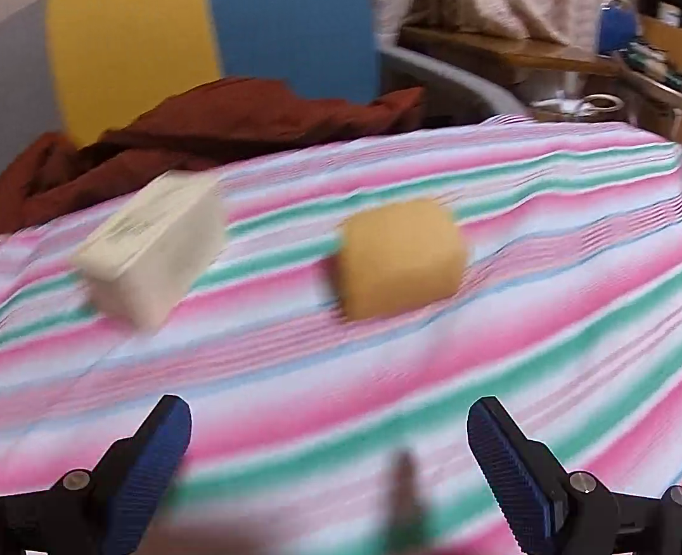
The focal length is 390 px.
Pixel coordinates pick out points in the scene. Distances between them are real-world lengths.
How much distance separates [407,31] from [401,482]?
1166 millimetres

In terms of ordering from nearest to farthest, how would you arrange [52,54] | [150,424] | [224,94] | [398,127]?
[150,424], [224,94], [398,127], [52,54]

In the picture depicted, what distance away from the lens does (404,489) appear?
0.444 feet

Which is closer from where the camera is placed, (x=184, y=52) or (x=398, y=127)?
(x=398, y=127)

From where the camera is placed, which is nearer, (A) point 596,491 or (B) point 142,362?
(A) point 596,491

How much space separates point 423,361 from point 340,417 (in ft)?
0.159

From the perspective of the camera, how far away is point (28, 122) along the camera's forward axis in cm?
62.1

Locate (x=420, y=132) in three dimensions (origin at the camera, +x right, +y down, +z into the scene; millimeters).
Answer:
(82, -149, 378)

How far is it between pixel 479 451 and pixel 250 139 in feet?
1.279

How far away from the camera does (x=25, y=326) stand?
0.206m

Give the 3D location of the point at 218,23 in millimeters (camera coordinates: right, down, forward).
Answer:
(-256, -547, 679)

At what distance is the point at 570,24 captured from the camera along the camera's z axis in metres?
1.021

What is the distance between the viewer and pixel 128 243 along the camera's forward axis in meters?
0.185

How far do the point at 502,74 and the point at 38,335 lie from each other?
36.30 inches

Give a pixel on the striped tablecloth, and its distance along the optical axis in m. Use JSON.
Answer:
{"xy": [551, 290], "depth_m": 0.211}

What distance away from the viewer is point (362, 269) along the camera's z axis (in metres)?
0.190

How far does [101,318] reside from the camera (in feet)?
0.688

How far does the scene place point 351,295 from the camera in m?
0.192
